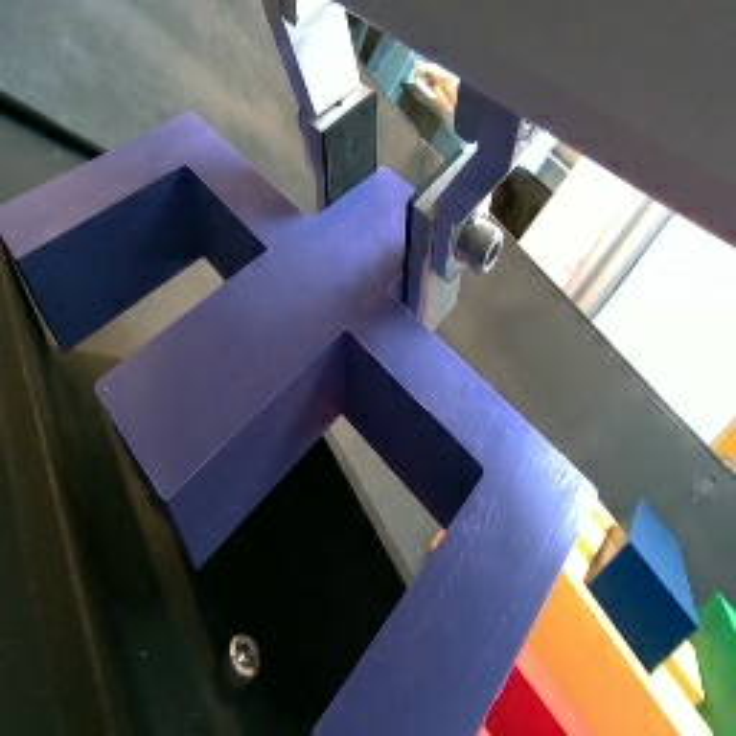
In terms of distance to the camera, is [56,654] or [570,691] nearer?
[56,654]

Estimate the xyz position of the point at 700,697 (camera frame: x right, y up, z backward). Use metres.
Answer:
(0.186, -0.135, -0.244)

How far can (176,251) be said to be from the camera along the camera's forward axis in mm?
153

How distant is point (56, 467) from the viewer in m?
0.093

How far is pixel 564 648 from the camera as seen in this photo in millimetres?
211

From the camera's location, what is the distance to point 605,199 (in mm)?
564

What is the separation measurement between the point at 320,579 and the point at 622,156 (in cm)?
11.7

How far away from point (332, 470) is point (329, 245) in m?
0.053

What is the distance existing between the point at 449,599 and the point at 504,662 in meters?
0.012

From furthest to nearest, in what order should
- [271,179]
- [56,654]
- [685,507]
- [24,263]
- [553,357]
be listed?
[553,357] > [685,507] > [271,179] > [24,263] > [56,654]

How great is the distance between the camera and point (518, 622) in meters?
0.082

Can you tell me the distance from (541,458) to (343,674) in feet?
0.256

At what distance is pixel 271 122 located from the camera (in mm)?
386

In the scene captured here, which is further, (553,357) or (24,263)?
(553,357)

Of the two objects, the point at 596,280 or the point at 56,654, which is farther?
the point at 596,280

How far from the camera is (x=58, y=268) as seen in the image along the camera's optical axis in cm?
12.6

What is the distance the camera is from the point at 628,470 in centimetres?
47.0

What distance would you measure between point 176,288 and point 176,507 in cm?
17.8

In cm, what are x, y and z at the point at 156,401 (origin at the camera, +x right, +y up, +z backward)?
(-4.4, -0.5, -9.8)

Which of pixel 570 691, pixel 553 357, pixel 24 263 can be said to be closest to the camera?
pixel 24 263

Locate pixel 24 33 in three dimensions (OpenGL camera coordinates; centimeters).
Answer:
(-17.6, 13.2, -23.4)

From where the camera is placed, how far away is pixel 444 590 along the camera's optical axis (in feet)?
0.276
